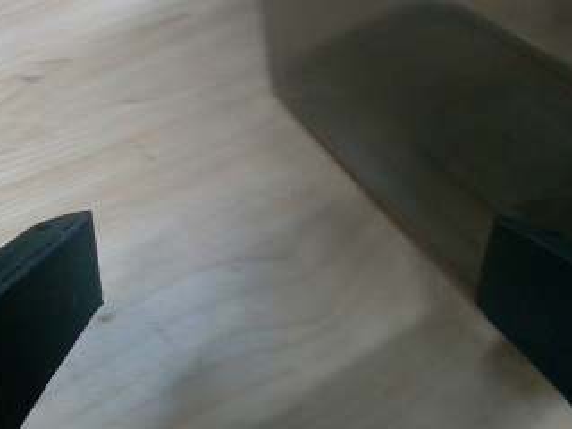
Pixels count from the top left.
Looking at this photo, would you say the spot at pixel (x=515, y=302) is nearer to the camera than the spot at pixel (x=286, y=229)?
[A] Yes
[B] No
Answer: [A] Yes
Tell me the distance between the spot at pixel (x=147, y=374) and the spot at pixel (x=113, y=243).
[A] 5.1 cm
[B] 9.6 cm
Answer: [A] 5.1 cm
How far away does the spot at pixel (x=147, y=374) sit from the point where this was shot?
[A] 5.2 cm
[B] 7.9 cm
[C] 12.1 cm
Answer: [C] 12.1 cm
Depth reading at the spot at pixel (x=142, y=165)?
[A] 16.4 cm
[B] 7.6 cm
Answer: [A] 16.4 cm
Checking: how far is the spot at pixel (x=106, y=204) from the spot at pixel (x=286, y=229)?
[A] 10.9 cm
[B] 16.1 cm
[C] 5.1 cm
[D] 7.4 cm
Answer: [D] 7.4 cm
